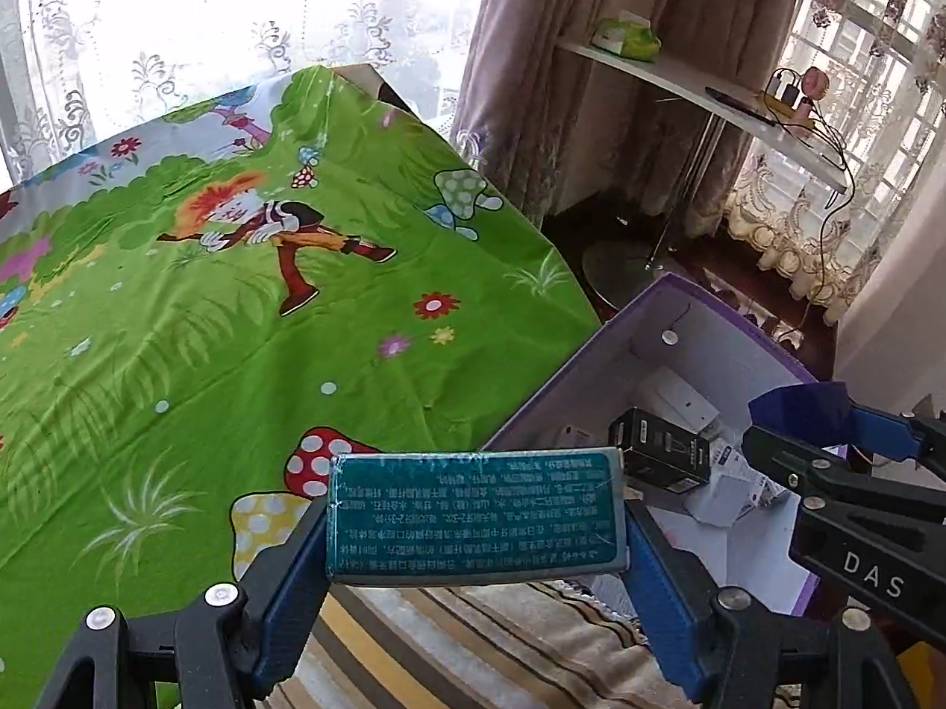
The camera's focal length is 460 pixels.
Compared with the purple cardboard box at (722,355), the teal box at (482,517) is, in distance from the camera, closer.
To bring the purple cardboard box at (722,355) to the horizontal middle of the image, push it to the left.
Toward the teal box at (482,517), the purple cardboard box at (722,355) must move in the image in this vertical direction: down.
